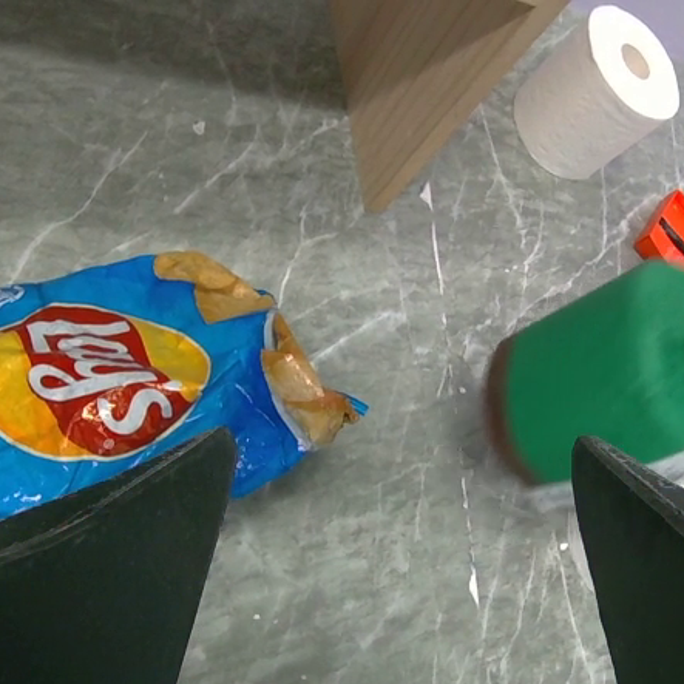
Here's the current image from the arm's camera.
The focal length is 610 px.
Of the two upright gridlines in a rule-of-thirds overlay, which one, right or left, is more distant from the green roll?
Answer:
left
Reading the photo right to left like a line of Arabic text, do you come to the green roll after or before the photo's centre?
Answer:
before
